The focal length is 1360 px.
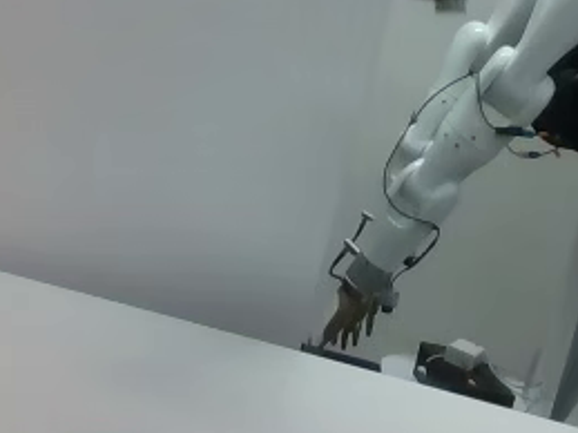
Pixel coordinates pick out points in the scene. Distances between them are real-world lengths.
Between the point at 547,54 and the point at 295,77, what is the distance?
1167mm

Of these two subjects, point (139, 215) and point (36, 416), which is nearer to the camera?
point (36, 416)

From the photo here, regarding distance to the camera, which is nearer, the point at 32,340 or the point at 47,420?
the point at 47,420

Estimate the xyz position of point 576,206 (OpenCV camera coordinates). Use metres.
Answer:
(0.539, -0.020, 2.581)

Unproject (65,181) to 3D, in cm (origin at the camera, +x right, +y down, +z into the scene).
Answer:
(-13.6, -2.1, 82.4)

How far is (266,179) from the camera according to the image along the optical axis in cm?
82.7

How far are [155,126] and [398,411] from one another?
0.222 meters

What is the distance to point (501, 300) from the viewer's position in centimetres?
264.1

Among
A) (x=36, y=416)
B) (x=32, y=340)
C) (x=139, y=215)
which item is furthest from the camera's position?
(x=139, y=215)

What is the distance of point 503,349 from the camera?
2.664 m

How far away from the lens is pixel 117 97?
2.664 feet

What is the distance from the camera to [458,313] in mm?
2654

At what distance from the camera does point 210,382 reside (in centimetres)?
72.1

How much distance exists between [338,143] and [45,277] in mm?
197

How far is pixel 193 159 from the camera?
82.2 cm

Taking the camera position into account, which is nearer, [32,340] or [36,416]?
[36,416]

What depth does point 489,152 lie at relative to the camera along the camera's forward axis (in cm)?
194.1

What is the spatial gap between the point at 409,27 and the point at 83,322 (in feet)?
6.045

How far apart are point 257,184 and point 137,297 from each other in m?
0.103

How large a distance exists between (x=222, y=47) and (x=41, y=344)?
21.1cm

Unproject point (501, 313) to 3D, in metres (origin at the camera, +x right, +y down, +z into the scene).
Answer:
(0.405, 0.184, 2.647)

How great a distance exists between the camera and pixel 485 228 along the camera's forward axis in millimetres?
2607

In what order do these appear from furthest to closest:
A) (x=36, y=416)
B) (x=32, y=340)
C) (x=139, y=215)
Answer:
(x=139, y=215) → (x=32, y=340) → (x=36, y=416)
